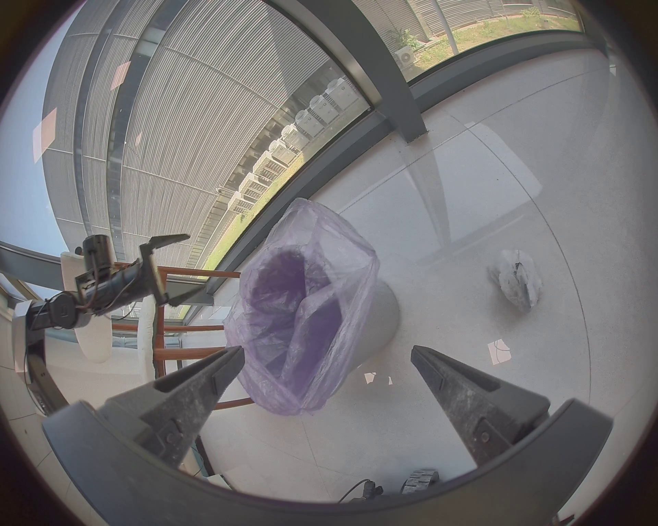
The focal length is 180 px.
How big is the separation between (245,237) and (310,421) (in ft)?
2.576

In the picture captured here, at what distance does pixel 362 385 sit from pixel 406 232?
377 millimetres

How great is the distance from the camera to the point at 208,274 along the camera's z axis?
0.620m

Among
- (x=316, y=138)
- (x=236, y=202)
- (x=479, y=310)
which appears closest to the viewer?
(x=479, y=310)

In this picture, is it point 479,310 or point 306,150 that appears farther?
point 306,150

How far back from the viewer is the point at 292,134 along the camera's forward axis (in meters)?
0.453

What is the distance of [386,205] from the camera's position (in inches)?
16.07

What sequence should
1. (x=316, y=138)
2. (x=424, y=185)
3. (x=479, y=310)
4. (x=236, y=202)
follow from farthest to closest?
(x=236, y=202) → (x=316, y=138) → (x=424, y=185) → (x=479, y=310)

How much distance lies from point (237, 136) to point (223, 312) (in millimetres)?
946

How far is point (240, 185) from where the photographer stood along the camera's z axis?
57.4 centimetres

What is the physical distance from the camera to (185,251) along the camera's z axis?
2.652 ft

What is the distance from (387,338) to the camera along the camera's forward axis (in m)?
0.360

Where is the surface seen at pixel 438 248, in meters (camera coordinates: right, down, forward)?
(0.223, -0.032, 0.322)

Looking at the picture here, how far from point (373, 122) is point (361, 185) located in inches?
7.23

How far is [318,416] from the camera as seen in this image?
0.445 metres

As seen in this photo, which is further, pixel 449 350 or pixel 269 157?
pixel 269 157

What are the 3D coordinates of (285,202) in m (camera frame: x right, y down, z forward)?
(-0.152, -0.219, 0.604)

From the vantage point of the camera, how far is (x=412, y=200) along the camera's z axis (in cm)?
36.7

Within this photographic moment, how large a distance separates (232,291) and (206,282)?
0.362 metres

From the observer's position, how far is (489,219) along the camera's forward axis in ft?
0.848

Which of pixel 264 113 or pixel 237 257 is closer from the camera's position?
pixel 264 113

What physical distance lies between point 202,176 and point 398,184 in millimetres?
619

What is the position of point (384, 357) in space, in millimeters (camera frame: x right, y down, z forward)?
(127, 208, 359)
